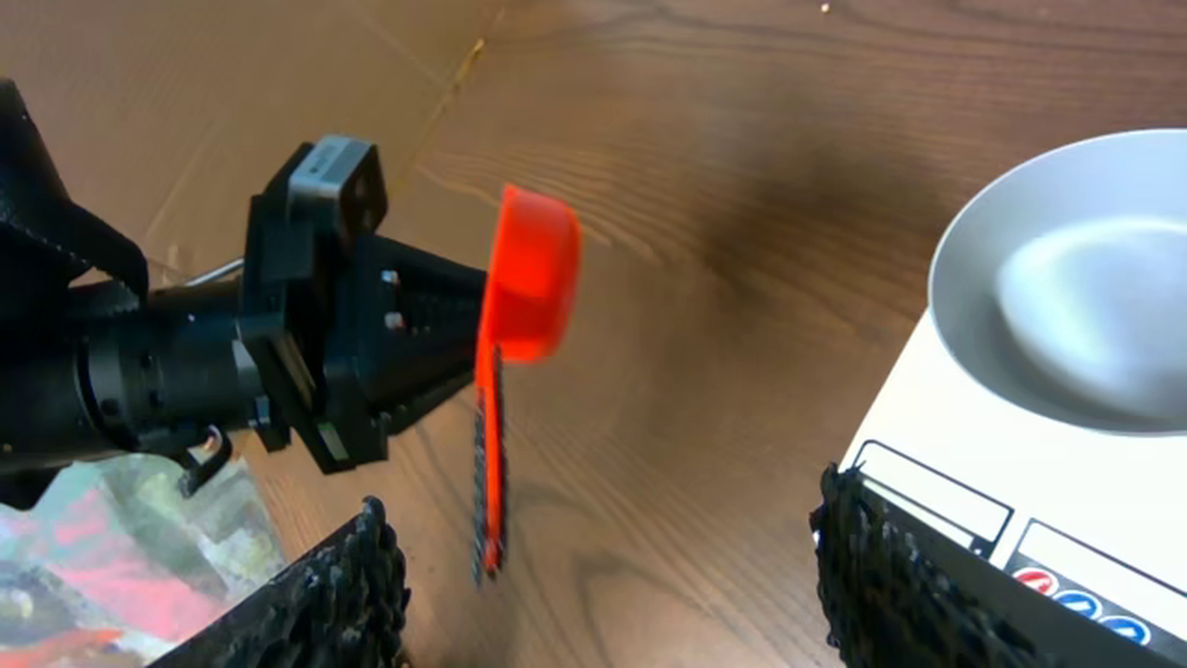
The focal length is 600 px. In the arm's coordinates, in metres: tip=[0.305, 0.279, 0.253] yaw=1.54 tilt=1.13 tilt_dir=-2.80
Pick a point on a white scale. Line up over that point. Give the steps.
White scale: at (1052, 494)
Going straight down, the gripper lands at: (935, 661)
Error right in the image ≈ 0.066 m
Error up in the image ≈ 0.057 m
Image right, in the arm's axes = (cos(yaw), sin(yaw)) = (cos(1.54), sin(1.54)) = (0.031, 1.000)
Image up, in the arm's axes = (-sin(yaw), cos(yaw)) = (-1.000, 0.031)
Move = error right × image right + error up × image up = 0.066 × (0.031, 1.000) + 0.057 × (-1.000, 0.031) = (-0.055, 0.068) m
New position = tip + move = (0.305, 0.279) + (-0.055, 0.068) = (0.250, 0.347) m
Distance to move = √((-0.055)² + 0.068²) = 0.087 m
Already lined up (within 0.02 m)? 0.087 ≥ 0.02, so no
